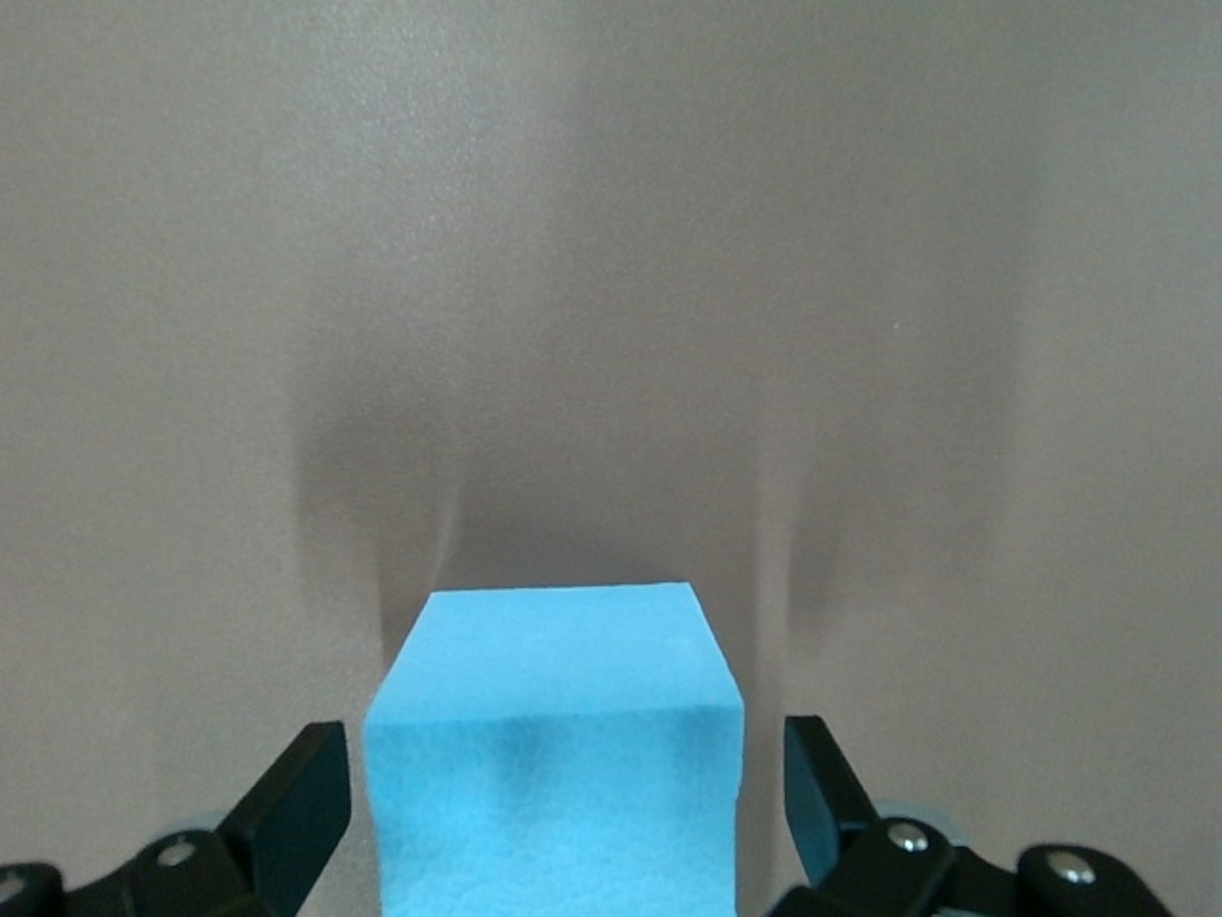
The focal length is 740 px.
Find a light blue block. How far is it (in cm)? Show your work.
Location: (554, 730)
Opposite edges: (367, 750), (741, 750)
Size in pixels = 741 - 367 = 374 px
Real size ≈ 5.8 cm
Depth = focal length · real size / size in pixels = 740 · 5.8 / 374 = 11.5 cm
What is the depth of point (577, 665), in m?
0.13
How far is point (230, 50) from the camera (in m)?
0.15
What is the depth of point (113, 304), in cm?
15.6
